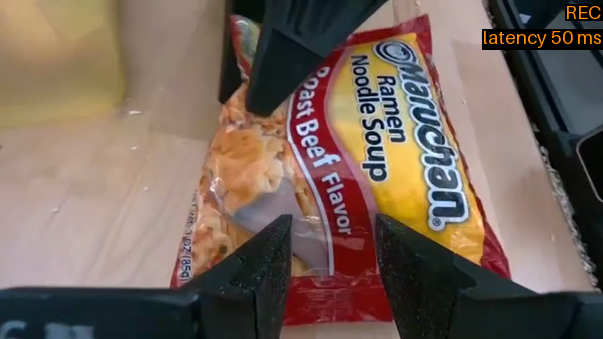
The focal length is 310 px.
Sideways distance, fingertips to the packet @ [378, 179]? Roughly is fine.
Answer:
2 cm to the right.
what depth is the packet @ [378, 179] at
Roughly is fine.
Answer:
Approximately 12 cm.
